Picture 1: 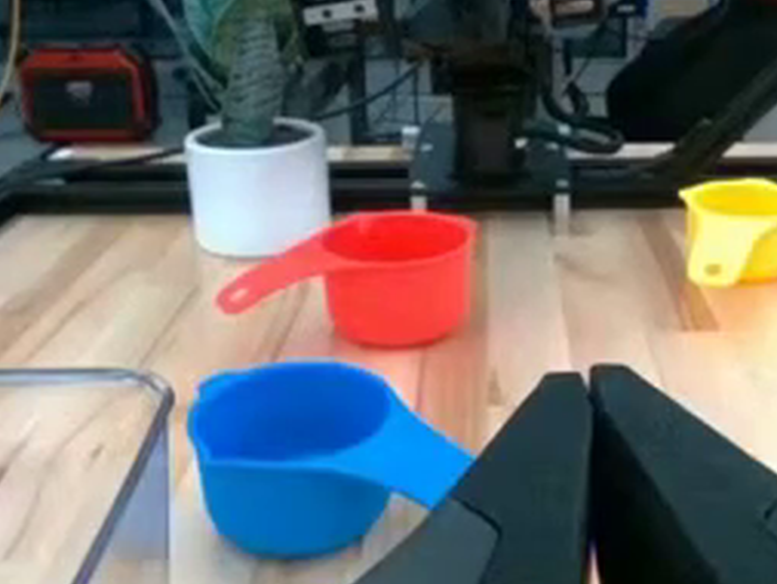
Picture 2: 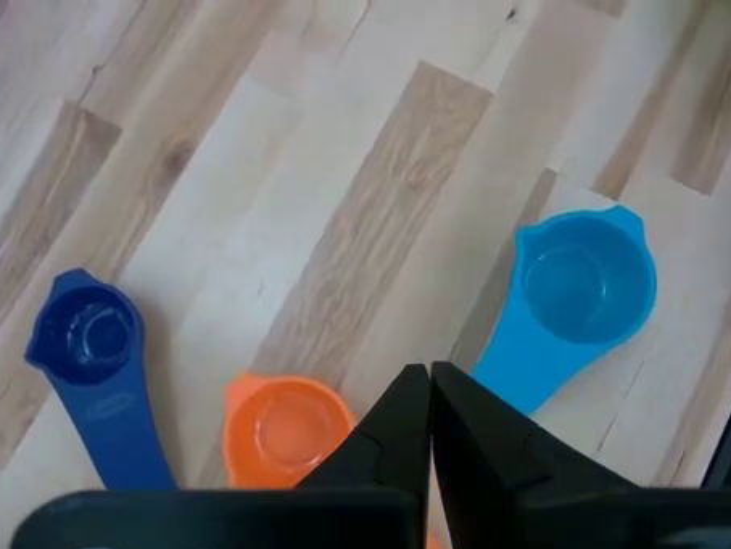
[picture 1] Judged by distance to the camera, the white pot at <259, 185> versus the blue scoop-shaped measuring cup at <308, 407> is farther.
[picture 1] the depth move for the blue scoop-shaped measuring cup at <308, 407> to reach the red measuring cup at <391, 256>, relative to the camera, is farther
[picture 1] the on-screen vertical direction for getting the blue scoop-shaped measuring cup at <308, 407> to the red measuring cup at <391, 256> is up
